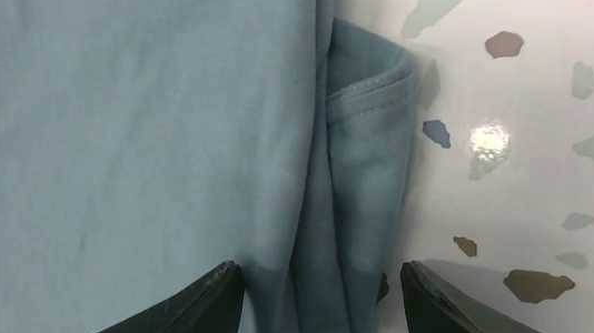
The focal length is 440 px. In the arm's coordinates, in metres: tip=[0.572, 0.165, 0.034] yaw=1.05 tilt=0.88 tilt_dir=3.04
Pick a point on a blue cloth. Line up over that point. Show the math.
Blue cloth: at (174, 115)
Going straight down, the gripper lands at: (320, 270)
Gap right in the image ≈ -0.061 m
Gap up in the image ≈ 0.055 m
Image right, in the arm's axes = (cos(yaw), sin(yaw)) = (cos(1.05), sin(1.05)) = (0.498, 0.867)
Image up, in the arm's axes = (-sin(yaw), cos(yaw)) = (-0.867, 0.498)
Move = gap right · image right + gap up · image up = -0.061 · (0.498, 0.867) + 0.055 · (-0.867, 0.498) = (-0.078, -0.025) m
Goal = tip + move = (0.572, 0.165) + (-0.078, -0.025) = (0.494, 0.140) m
Distance to move = √((-0.078)² + (-0.025)²) = 0.082 m
Lined up before the move (within 0.02 m)? 0.082 ≥ 0.02, so no
